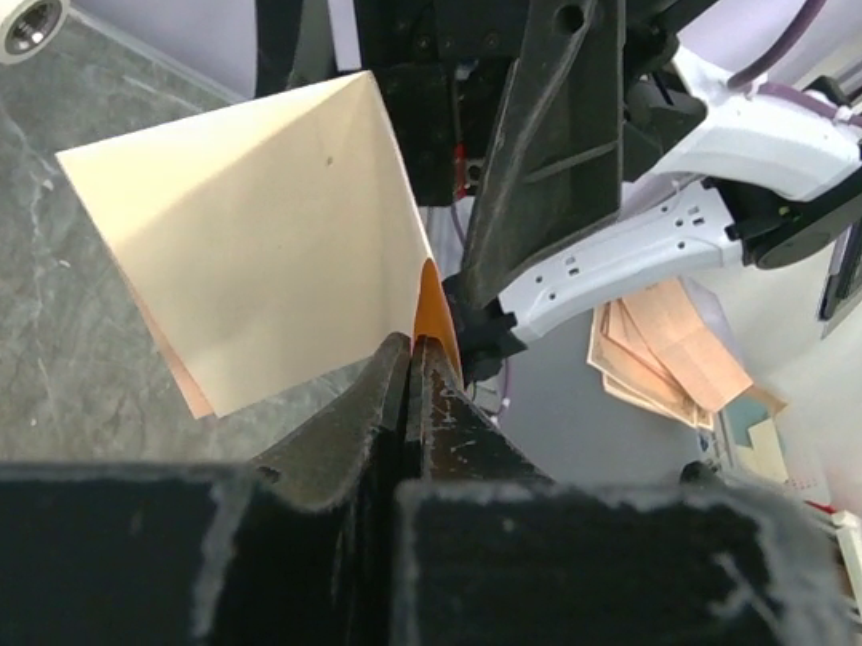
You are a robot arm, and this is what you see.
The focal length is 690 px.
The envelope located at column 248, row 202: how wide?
Close to 2.9 inches.
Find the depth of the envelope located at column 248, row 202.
Depth: 6.6 inches.
